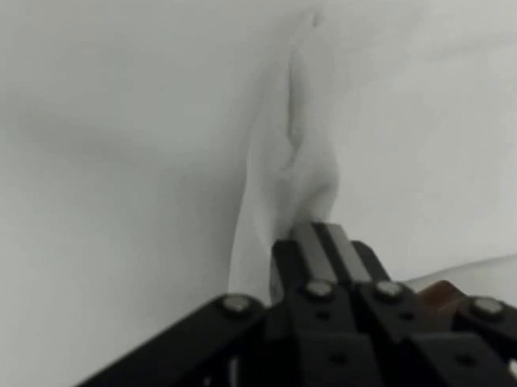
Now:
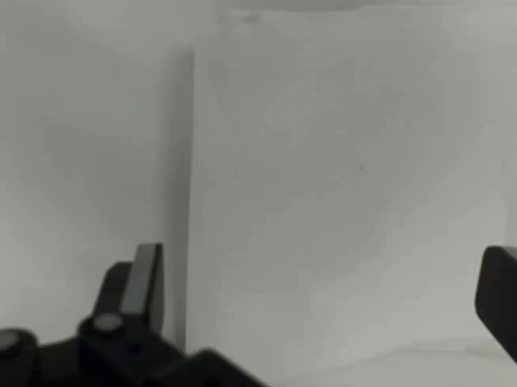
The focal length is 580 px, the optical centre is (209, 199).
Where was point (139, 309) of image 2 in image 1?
on the gripper
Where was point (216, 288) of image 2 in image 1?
[456, 211]
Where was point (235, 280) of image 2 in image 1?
[471, 200]
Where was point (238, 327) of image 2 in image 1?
[481, 242]
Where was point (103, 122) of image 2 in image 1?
[340, 88]
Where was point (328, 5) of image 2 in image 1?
out of view
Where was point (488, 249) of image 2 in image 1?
on the gripper
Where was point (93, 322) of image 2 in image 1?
on the gripper
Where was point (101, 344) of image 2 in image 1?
on the gripper
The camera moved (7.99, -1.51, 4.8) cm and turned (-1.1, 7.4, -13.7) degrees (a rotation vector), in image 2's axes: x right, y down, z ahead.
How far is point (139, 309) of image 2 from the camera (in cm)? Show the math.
Match in image 1: it moves with the camera, so can't triangulate
Depth ≈ 12.2 cm
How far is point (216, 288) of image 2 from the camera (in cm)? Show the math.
Match in image 1: (456, 211)
Lens distortion: small
Without the rotation = (456, 211) rotated by (1.1, -7.4, 13.7) degrees = (364, 247)
Parallax in x = 364 - 216 = 148 px
Pixels from centre = 364 - 209 = 155 px
Depth = (focal length × move right - pixels from centre × move ahead) / parallax = (580 × 7.99 - 155 × 4.8) / 148 = (4634.2 - 744) / 148 = 3890.2 / 148 = 26.3 cm
